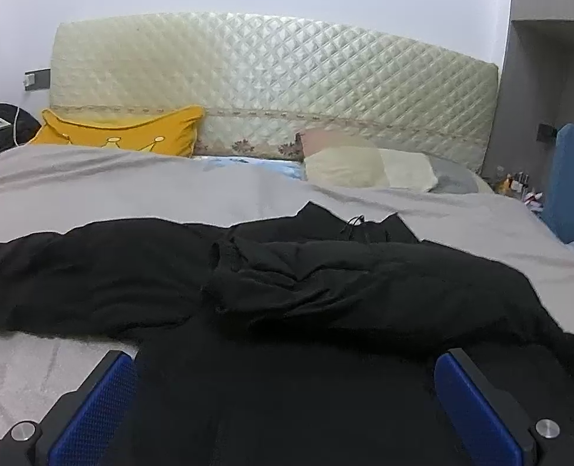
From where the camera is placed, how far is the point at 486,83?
47.29 inches

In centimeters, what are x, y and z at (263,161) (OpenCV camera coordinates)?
(-7.7, -23.1, 115.8)

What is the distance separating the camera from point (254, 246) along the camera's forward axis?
0.395 metres

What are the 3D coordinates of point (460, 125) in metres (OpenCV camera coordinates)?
(0.681, -0.428, 1.263)

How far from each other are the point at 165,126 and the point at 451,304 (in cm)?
100.8

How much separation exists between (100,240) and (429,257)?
40.0cm

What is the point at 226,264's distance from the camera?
0.366 m

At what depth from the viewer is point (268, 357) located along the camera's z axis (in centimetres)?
33.8

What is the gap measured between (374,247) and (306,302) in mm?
131

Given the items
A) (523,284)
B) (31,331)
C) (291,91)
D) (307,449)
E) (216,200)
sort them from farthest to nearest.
(291,91) → (216,200) → (523,284) → (31,331) → (307,449)

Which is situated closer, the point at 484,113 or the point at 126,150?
the point at 126,150

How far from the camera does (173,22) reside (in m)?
1.070

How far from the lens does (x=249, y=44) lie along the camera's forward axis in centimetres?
113.5

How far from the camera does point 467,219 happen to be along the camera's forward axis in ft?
2.741

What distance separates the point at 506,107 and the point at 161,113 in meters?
1.375

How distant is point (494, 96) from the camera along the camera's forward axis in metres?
1.227

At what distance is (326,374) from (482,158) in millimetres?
1363

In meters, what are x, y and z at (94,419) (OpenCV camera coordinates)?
(-0.051, 0.049, 0.077)

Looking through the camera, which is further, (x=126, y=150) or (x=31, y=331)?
(x=126, y=150)

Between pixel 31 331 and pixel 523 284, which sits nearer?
pixel 31 331

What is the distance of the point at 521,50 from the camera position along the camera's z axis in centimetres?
114.6

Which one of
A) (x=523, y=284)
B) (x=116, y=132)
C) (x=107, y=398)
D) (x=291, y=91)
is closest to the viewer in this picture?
(x=107, y=398)

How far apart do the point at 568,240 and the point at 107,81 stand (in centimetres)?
176.0
